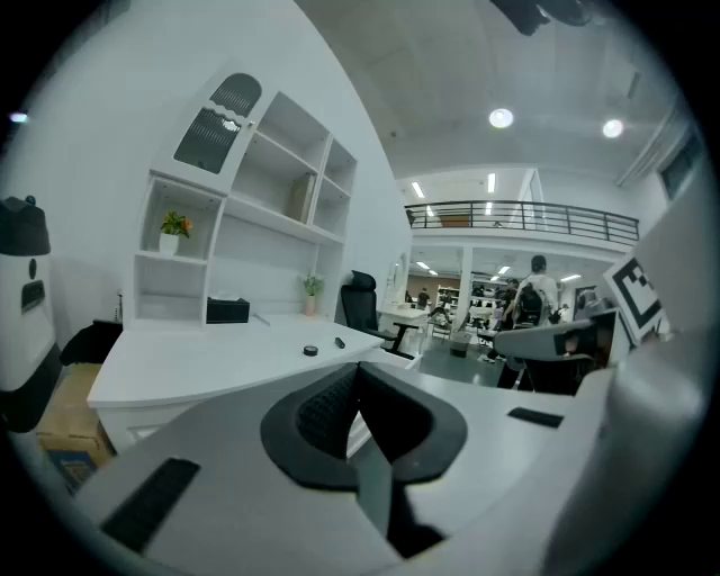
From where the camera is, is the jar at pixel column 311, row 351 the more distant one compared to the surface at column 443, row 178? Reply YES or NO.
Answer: NO.
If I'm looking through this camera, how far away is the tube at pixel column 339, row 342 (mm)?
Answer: 666 millimetres.
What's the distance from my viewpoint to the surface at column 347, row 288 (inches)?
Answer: 55.7 inches.
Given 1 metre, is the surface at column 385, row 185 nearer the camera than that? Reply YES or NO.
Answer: NO.
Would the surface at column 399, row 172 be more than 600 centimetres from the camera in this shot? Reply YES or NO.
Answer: NO.
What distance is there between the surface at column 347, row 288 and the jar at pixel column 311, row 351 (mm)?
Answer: 908 millimetres.
